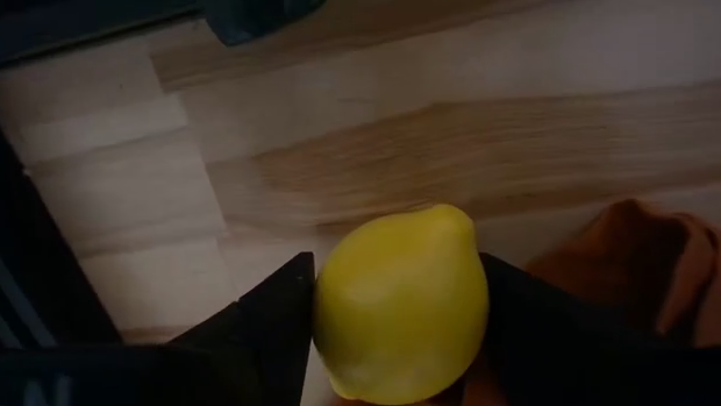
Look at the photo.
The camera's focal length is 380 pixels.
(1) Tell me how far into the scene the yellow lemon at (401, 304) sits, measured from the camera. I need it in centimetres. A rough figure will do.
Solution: 8
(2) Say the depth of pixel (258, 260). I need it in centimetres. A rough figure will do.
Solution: 12
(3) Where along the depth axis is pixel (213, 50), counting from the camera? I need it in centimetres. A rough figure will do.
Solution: 10
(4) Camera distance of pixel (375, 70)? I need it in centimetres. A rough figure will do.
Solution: 9
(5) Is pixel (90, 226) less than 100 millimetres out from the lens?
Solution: No.
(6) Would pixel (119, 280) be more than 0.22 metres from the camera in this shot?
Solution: No.
